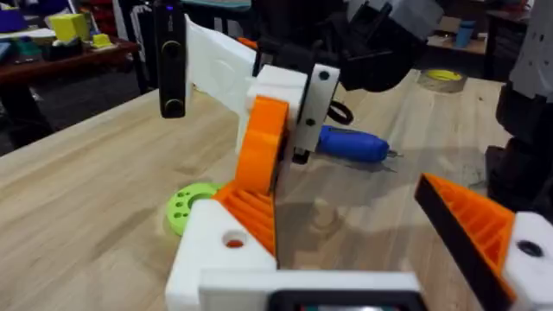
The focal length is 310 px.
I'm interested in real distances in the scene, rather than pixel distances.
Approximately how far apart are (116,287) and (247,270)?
268 mm

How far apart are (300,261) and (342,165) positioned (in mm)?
200

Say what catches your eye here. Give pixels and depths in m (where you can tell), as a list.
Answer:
- white holder [217,251]: 0.132 m
- blue screwdriver [354,143]: 0.483 m
- lime green disc [186,207]

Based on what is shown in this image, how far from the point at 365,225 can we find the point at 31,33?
6.063 ft

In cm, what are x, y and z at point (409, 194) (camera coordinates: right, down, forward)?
(18.8, 5.0, 43.9)

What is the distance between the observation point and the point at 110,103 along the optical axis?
280.6cm

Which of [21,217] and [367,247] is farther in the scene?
[21,217]

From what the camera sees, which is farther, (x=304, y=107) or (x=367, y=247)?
(x=367, y=247)

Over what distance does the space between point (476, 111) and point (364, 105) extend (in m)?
0.23

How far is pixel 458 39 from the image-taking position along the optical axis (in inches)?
73.09

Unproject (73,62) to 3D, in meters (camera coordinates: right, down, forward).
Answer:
(-0.834, -0.400, 1.310)

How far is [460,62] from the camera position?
185.6 centimetres

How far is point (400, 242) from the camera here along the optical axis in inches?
14.54

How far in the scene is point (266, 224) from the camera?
144 millimetres

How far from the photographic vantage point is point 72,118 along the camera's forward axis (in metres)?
2.56

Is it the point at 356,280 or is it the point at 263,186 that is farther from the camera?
the point at 263,186

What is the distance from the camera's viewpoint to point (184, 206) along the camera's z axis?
385 millimetres

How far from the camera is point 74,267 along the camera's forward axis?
0.34 meters
